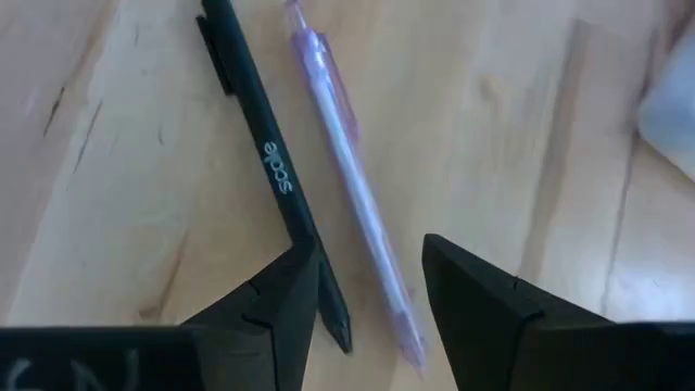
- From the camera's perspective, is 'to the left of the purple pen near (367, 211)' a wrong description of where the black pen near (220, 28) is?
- no
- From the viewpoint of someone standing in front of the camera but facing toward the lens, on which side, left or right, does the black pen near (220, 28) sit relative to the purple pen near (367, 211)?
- right
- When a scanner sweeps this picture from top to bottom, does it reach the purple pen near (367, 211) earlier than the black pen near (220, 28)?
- no
